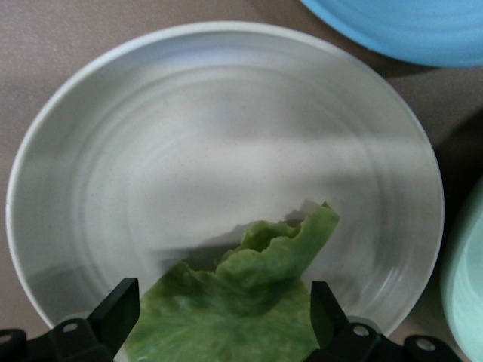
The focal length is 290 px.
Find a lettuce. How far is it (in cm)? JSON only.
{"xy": [242, 301], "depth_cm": 15.1}
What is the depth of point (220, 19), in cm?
12.2
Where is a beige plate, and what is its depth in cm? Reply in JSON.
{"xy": [189, 135], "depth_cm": 13.2}
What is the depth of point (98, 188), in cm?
13.6
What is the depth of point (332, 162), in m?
0.139
